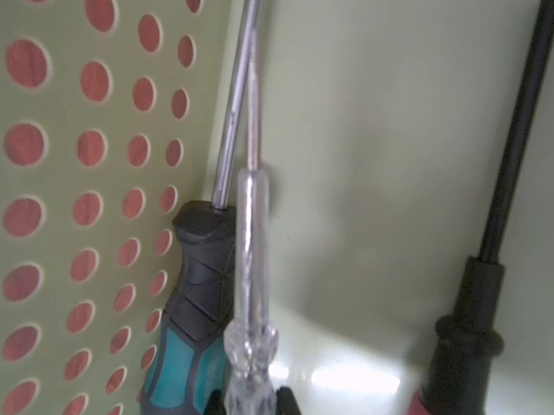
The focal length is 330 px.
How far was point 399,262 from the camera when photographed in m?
0.103

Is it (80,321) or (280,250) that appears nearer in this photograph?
(80,321)

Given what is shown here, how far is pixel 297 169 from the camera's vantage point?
11.1cm

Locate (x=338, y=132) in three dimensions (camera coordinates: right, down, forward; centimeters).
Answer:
(1.9, -2.2, 10.5)

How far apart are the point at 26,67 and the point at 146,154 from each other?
3.7cm

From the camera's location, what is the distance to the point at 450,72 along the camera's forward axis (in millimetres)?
94

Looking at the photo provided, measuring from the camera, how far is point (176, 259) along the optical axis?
0.121 m

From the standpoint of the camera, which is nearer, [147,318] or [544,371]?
[544,371]

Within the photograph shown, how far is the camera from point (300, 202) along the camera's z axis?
11.2 centimetres

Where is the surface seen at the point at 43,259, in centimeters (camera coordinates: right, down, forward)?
(-5.7, 1.2, 7.5)

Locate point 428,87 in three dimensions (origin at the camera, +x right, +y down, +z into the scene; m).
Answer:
(0.042, -0.031, 0.096)

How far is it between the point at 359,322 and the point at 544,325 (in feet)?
0.161

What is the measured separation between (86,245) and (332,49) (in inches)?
3.50

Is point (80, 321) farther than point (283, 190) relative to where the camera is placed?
No

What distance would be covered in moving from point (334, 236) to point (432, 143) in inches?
1.49

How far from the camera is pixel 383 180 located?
0.103 meters

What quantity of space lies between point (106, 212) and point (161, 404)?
6.4 cm

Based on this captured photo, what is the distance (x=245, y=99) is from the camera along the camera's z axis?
113mm

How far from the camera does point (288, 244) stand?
11.4 centimetres

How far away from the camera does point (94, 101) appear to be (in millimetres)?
79

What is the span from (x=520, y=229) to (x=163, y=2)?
11.3 cm
